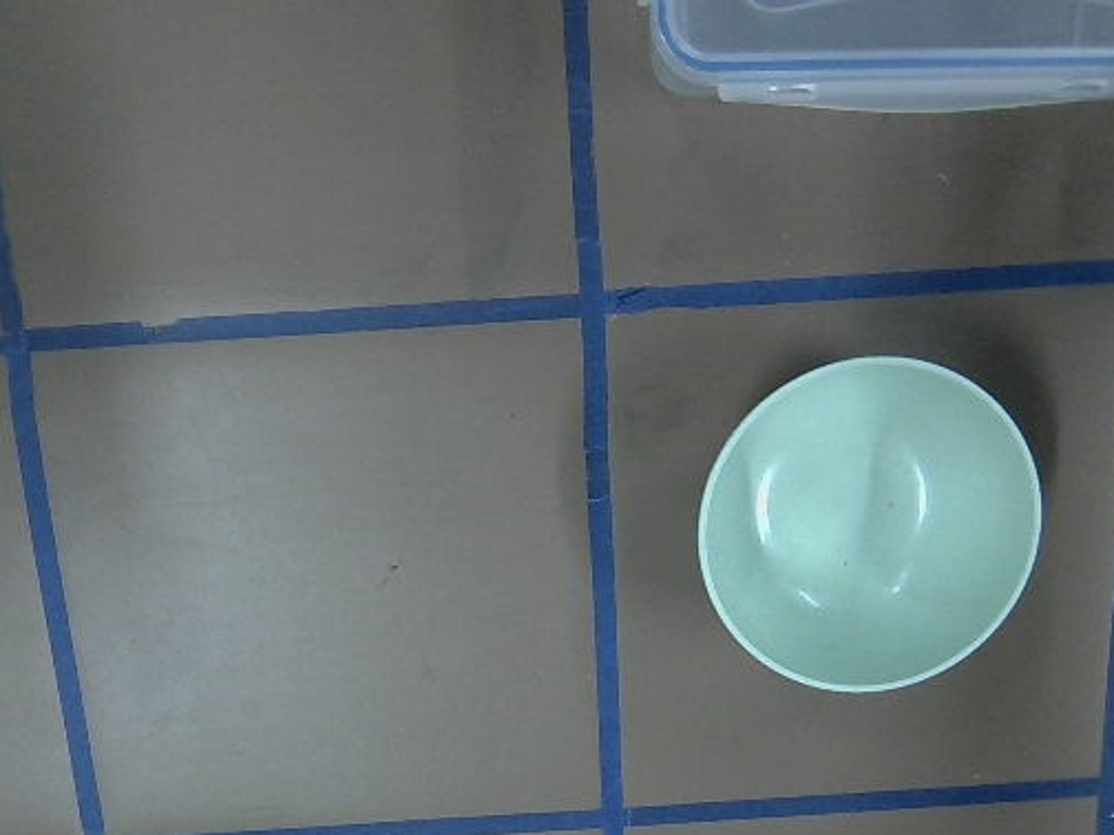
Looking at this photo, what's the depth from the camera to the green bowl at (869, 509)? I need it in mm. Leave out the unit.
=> 452
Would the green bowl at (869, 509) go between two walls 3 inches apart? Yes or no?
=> no
